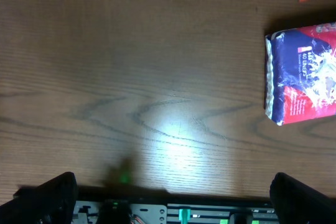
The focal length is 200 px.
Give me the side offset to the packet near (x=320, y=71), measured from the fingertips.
Right: 21.6 cm.

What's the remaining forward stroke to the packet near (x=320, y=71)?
Approx. 21.7 cm.

